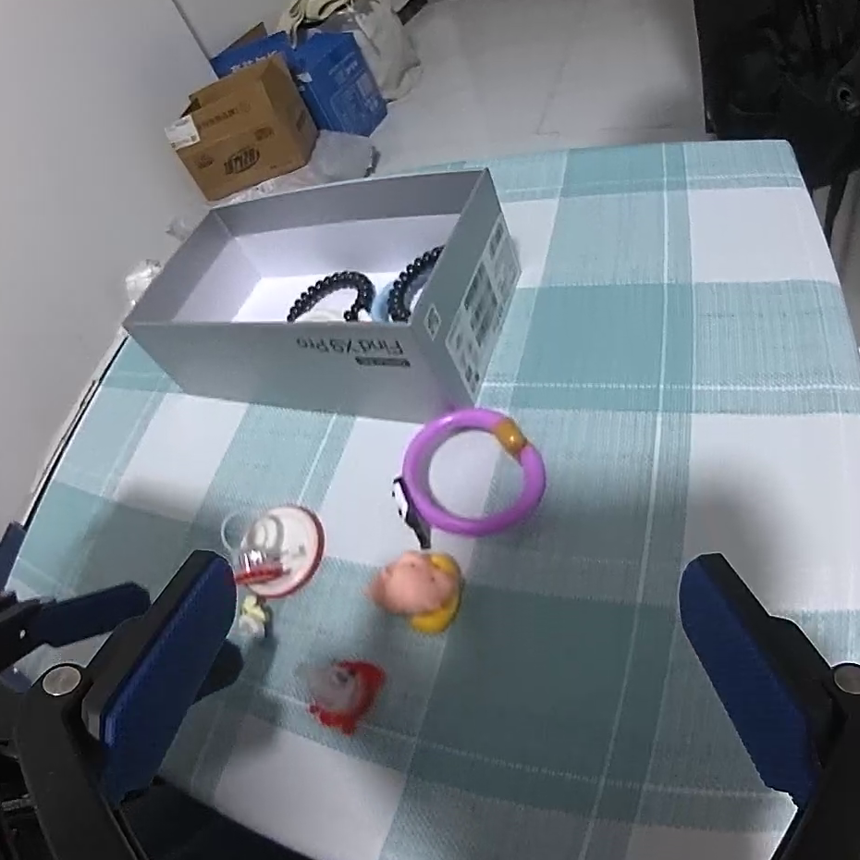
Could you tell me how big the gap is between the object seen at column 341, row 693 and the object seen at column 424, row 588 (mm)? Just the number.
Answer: 20
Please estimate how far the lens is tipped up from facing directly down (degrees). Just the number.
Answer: 39
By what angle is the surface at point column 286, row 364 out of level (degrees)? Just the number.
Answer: 89
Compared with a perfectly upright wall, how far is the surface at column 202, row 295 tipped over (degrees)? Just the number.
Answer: 0
